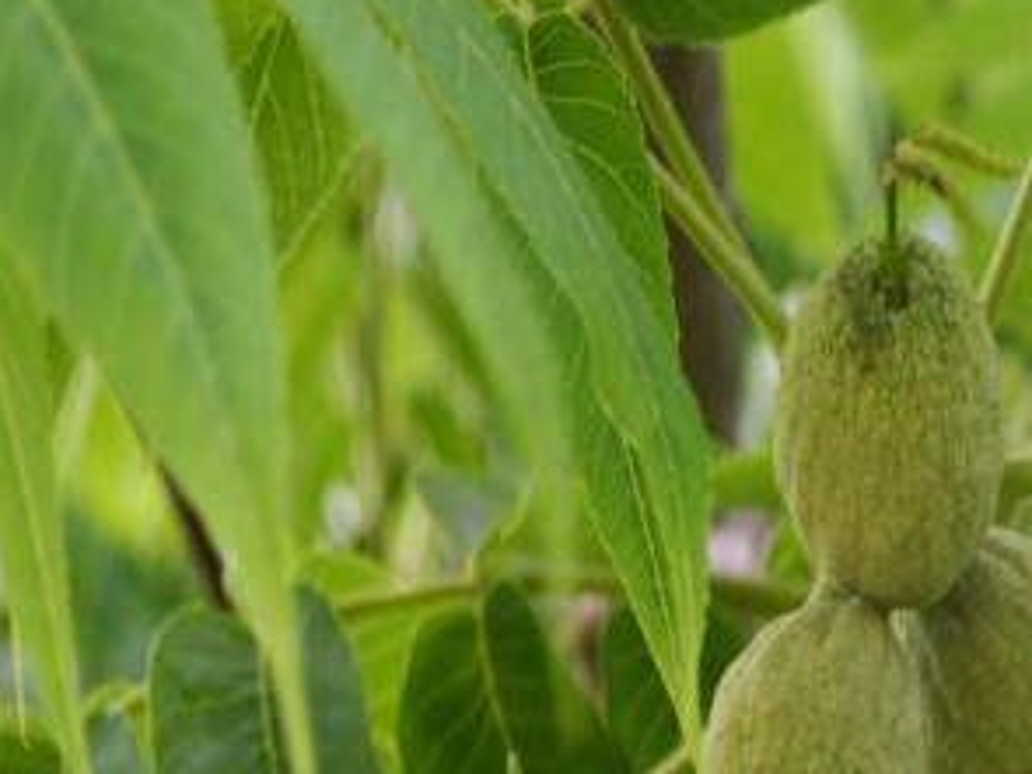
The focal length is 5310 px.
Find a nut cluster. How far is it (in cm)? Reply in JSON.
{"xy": [904, 614], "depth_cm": 80.0}
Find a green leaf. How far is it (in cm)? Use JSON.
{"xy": [547, 215], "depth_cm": 63.9}
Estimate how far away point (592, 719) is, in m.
0.872
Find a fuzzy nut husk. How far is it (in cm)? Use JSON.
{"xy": [890, 425], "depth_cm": 76.7}
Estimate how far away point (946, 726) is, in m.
0.794
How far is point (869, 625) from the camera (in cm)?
77.3
